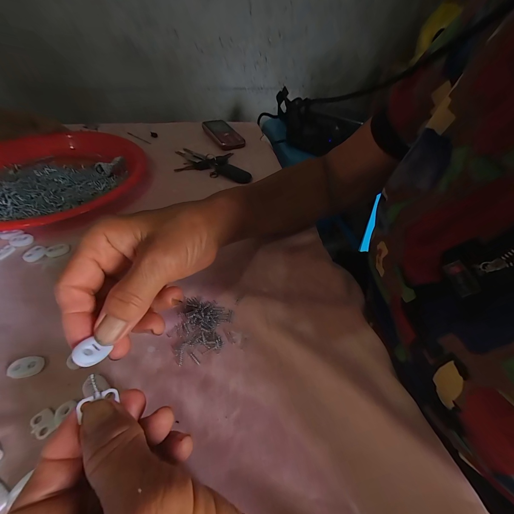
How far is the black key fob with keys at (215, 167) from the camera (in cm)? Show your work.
Endpoints: (176, 169), (249, 183)
True size ~ 13.2 cm
Size in pixels = sqrt((249 - 176)**2 + (183 - 169)**2) = 74 px
Focal length ~ 240 px
Distance from the camera = focal length * true size / size in pixels = 240 * 13.2 / 74 = 42.8 cm
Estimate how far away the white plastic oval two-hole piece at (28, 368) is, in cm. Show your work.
Endpoints: (6, 372), (45, 362)
True size ~ 3.2 cm
Size in pixels = sqrt((45 - 6)**2 + (372 - 362)**2) = 40 px
Distance from the camera = focal length * true size / size in pixels = 240 * 3.2 / 40 = 19.2 cm
